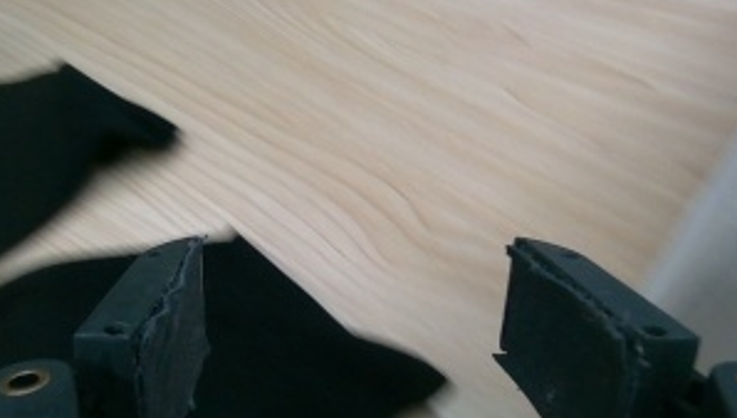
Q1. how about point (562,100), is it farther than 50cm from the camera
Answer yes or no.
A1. No

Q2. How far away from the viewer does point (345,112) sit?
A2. 28.6cm

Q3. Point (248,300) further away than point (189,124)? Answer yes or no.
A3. No

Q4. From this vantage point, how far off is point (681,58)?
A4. 32.8cm

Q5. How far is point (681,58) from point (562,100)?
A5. 8.4cm

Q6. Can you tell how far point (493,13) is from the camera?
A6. 35.8cm

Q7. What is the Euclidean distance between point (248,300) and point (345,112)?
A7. 13.1cm

